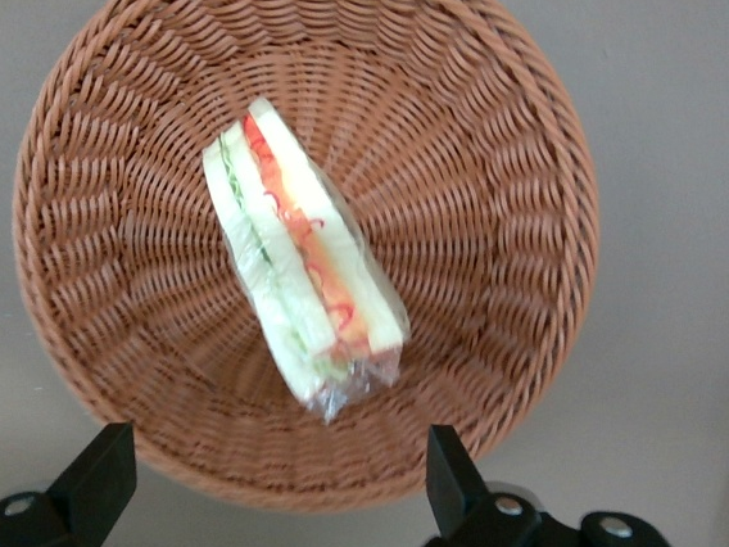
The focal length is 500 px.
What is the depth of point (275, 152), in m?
0.228
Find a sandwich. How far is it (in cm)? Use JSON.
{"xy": [299, 271], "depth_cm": 20.2}
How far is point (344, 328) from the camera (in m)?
0.185
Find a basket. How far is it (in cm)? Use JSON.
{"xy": [102, 215], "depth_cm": 28.4}
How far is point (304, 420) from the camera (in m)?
0.312
